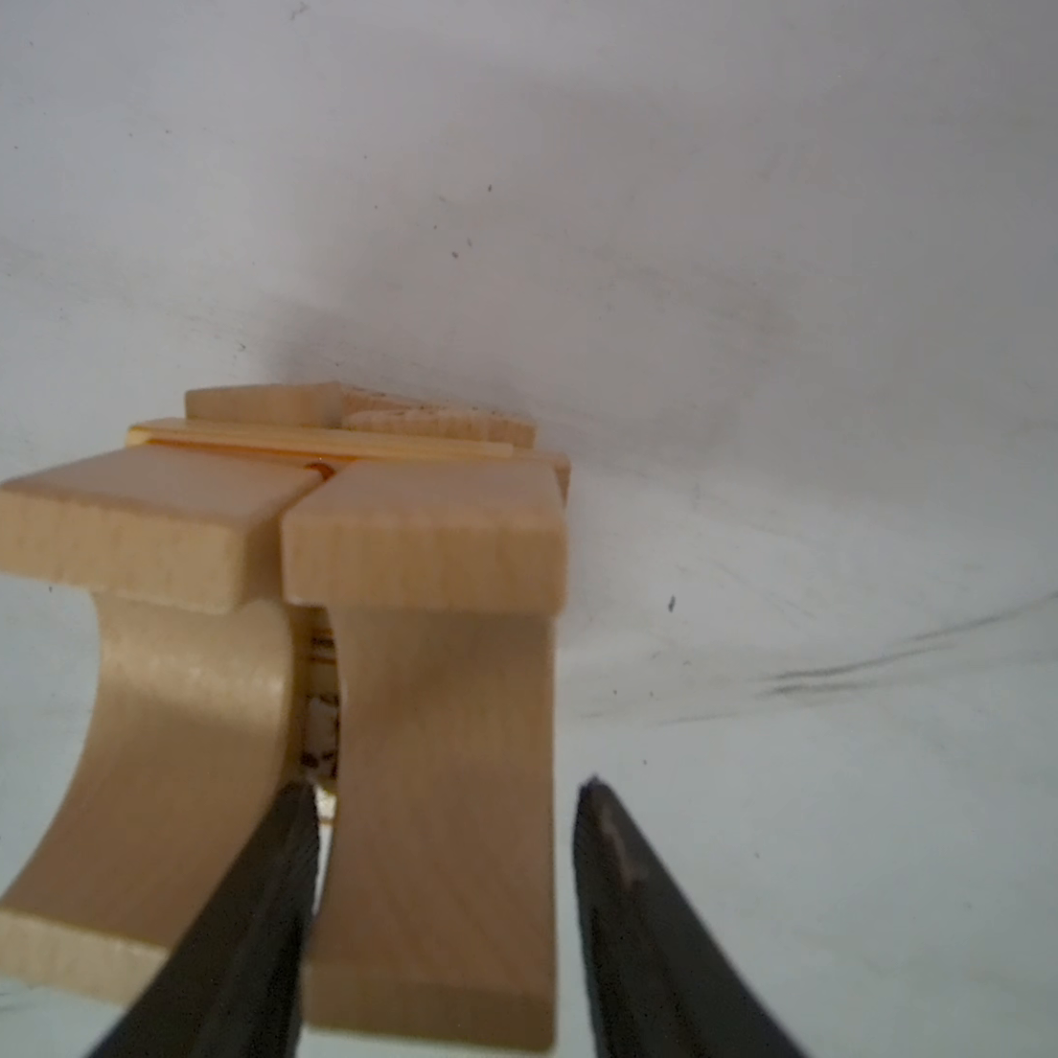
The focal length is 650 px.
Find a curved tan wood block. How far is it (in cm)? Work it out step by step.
Position in the image: (428, 959)
Edge pixels: (336, 824), (552, 833)
Span in pixels = sqrt((552 - 336)^2 + (833 - 824)^2) = 216 px
True span: about 2.5 cm
Depth = focal length * true span / span in pixels = 650 * 2.5 / 216 = 7.5 cm
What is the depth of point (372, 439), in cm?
10.3
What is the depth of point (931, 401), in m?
0.140
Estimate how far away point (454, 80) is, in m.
0.141
